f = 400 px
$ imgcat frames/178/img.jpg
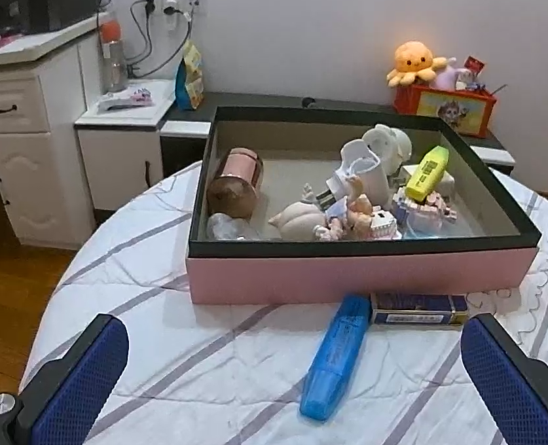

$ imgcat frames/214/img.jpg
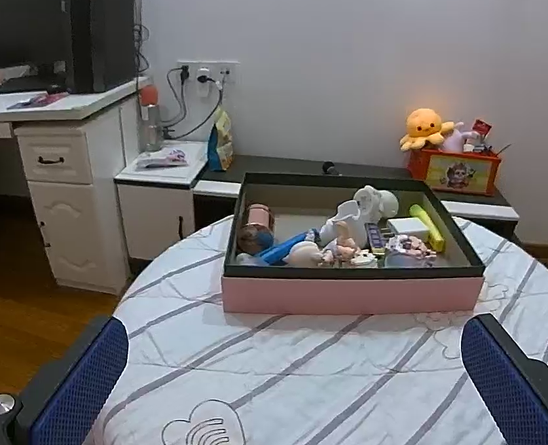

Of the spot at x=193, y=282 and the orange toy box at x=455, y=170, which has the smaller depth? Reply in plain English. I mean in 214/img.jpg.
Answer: When the spot at x=193, y=282 and the orange toy box at x=455, y=170 are compared by distance to the camera, the closer is the spot at x=193, y=282.
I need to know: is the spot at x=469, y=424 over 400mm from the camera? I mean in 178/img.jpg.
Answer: No
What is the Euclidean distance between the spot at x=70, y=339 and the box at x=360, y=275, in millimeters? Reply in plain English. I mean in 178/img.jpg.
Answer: Straight-line distance, the spot at x=70, y=339 to the box at x=360, y=275: 211mm.
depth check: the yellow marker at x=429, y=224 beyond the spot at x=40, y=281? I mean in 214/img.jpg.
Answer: No
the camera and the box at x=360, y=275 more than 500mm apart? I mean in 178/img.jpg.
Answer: No
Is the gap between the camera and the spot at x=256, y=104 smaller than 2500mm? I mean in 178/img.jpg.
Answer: Yes
